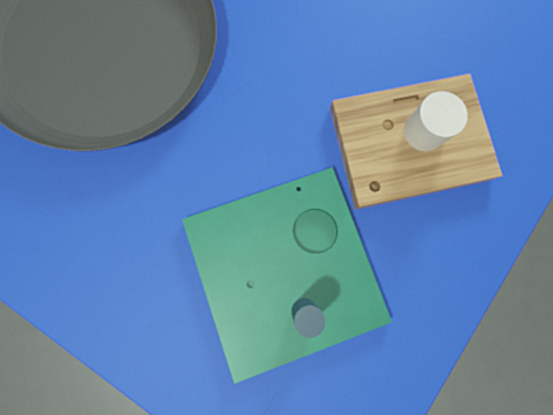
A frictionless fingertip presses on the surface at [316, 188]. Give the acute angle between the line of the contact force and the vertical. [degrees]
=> 0
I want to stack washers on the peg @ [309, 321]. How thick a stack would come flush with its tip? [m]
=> 0.049
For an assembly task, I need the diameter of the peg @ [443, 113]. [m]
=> 0.036
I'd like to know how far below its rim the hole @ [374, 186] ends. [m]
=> 0.011
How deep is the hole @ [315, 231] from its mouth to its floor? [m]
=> 0.007
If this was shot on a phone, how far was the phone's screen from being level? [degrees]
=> 9
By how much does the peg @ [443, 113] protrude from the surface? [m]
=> 0.035
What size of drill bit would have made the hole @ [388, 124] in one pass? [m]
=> 0.010
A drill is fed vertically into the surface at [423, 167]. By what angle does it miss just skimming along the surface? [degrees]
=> 90
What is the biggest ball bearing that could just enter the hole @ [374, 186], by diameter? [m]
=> 0.010
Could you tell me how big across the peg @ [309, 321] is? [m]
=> 0.021
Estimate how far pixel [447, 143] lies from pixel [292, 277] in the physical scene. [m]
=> 0.173
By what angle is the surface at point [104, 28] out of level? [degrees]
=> 0
